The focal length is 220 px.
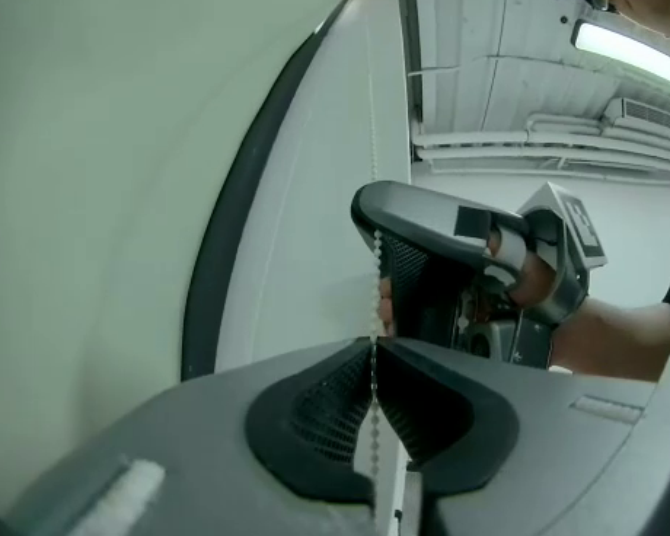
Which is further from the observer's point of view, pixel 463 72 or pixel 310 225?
pixel 463 72

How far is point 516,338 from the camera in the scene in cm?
10.6

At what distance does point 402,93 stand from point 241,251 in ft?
1.147

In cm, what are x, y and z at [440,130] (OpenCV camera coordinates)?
(95.4, -125.4, 161.4)

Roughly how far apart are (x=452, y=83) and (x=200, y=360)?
6.578 ft

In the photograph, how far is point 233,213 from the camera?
291 mm

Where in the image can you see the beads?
(376, 281)

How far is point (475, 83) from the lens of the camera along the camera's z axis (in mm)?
1074

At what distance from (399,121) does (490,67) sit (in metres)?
1.660

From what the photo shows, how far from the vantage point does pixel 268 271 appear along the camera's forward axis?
0.273 meters

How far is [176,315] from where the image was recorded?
245 millimetres

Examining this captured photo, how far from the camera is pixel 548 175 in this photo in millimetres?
1359

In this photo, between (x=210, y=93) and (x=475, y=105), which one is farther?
(x=475, y=105)

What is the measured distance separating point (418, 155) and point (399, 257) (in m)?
1.810

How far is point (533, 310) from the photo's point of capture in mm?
101

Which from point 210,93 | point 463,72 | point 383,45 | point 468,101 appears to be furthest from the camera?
point 468,101

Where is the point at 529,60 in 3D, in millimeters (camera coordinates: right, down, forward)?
(1307, -1390, 728)

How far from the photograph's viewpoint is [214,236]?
0.906 feet
